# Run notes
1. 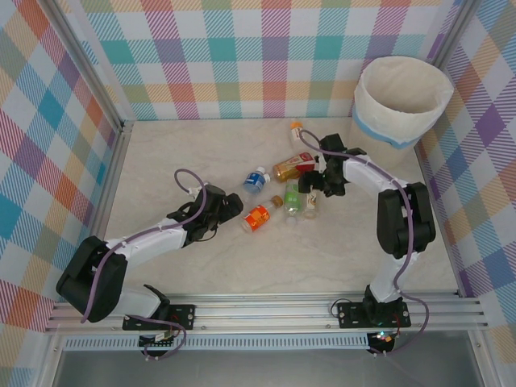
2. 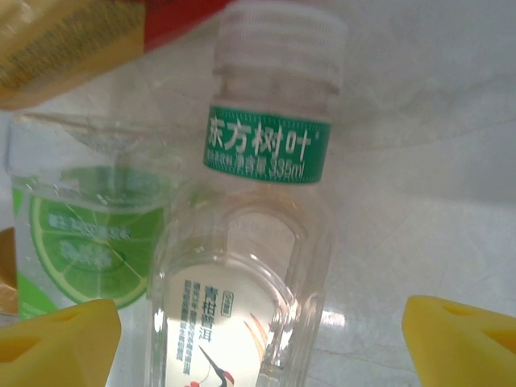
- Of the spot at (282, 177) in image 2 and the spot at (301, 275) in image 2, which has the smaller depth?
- The spot at (282, 177) in image 2, by the look of it.
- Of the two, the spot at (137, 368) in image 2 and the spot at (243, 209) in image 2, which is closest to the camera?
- Going with the spot at (243, 209) in image 2.
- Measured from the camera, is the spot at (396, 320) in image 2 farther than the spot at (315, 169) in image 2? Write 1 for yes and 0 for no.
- 1
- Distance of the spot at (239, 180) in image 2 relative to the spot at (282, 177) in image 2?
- Looks like 0.5in.
